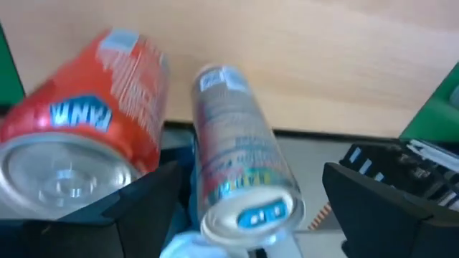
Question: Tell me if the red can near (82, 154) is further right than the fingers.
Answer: No

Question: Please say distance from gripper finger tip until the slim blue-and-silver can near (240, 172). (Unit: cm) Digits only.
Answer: 0.9

